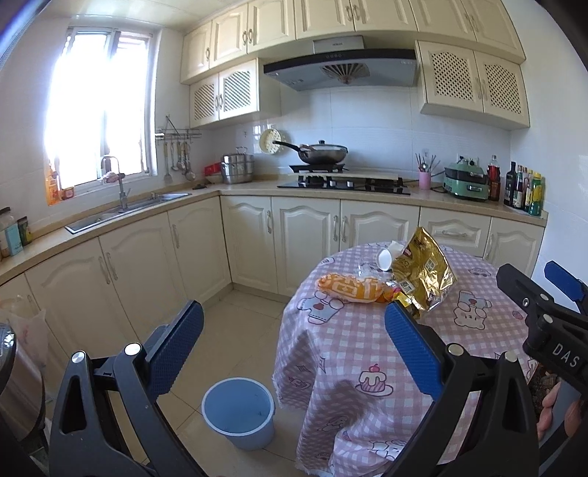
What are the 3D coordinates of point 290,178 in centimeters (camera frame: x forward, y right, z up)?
(175.2, -2.3, 47.5)

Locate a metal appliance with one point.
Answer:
[11, 385]

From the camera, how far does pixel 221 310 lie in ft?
4.80

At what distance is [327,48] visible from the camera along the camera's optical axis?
1008 mm

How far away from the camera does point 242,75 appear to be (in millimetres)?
1350

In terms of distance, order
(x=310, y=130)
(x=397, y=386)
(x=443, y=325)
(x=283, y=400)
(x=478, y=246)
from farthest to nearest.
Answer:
(x=310, y=130) > (x=478, y=246) > (x=283, y=400) > (x=443, y=325) > (x=397, y=386)

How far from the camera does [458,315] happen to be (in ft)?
1.06

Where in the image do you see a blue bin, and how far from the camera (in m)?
(239, 417), 0.687 m

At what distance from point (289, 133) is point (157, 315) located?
1.60m

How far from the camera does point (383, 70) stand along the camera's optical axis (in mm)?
1000

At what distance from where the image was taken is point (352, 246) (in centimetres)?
118.3

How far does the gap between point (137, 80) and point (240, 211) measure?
1.51m

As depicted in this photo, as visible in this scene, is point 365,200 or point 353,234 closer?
point 365,200

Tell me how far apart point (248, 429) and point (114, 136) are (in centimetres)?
202.7

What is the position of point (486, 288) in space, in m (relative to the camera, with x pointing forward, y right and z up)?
(0.379, 0.448, -0.115)

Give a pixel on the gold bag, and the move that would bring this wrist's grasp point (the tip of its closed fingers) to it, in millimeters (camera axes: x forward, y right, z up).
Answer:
(422, 273), offset (215, 223, -26)

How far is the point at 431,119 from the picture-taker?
120.4 cm

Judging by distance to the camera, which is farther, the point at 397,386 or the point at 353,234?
the point at 353,234

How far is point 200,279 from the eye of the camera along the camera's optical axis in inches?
54.23

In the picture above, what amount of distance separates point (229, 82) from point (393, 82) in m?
1.22
